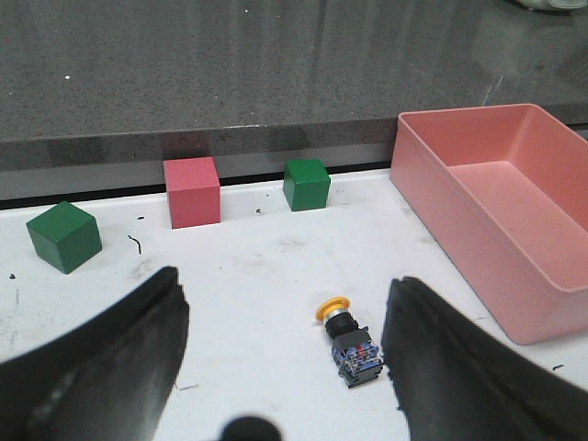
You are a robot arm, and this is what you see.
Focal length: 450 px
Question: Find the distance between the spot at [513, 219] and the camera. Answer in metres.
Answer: 0.622 metres

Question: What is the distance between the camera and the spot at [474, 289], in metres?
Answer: 0.514 metres

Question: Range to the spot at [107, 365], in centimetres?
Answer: 7.3 centimetres

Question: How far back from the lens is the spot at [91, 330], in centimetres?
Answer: 7.8 centimetres

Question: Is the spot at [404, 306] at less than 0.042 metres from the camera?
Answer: nope

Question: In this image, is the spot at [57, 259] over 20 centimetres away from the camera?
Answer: yep

